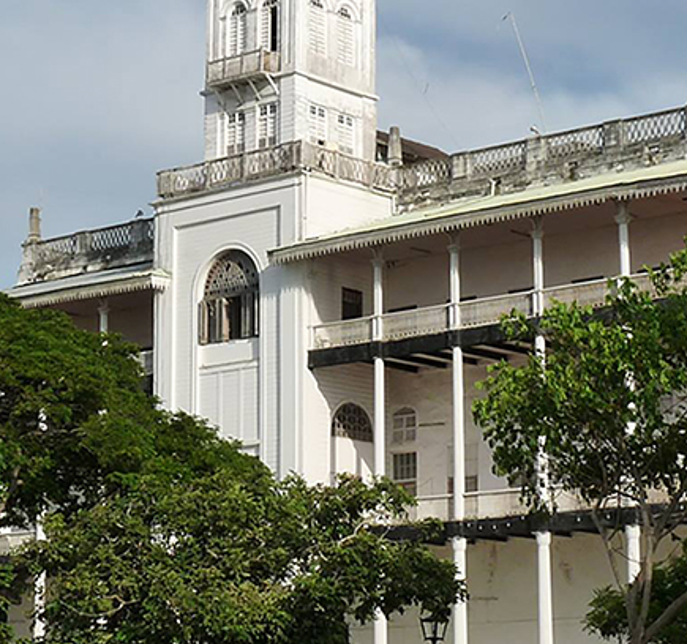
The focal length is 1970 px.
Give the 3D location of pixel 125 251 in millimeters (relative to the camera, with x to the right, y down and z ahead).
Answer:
(-5945, -1916, 53766)

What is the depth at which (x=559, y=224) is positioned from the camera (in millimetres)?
44285

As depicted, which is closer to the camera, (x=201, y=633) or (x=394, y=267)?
(x=201, y=633)

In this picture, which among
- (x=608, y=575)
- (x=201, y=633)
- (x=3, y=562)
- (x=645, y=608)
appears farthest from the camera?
(x=608, y=575)

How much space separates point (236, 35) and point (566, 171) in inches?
416

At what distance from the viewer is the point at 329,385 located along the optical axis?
154ft

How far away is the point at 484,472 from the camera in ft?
150

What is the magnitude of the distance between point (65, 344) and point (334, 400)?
10.1 m

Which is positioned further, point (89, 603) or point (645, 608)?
point (89, 603)

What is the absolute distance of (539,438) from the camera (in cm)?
2486

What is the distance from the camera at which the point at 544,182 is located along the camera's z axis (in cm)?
4584

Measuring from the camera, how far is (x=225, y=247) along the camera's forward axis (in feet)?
160

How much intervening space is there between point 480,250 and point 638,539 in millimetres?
9592

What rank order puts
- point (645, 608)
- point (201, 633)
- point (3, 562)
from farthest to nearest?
point (3, 562) > point (201, 633) > point (645, 608)

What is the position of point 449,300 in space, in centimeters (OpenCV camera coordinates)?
(248, -50, 4609)

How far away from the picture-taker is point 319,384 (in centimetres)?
4668

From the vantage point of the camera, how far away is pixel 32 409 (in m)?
36.6

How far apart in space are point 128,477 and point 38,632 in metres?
19.3

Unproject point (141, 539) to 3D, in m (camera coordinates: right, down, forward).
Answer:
(-3.22, 3.46, 31.33)

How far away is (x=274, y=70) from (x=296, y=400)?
29.1 ft

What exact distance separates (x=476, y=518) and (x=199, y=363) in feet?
31.8

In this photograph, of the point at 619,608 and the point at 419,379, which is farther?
the point at 419,379

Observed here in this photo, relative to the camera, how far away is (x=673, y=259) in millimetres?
23137
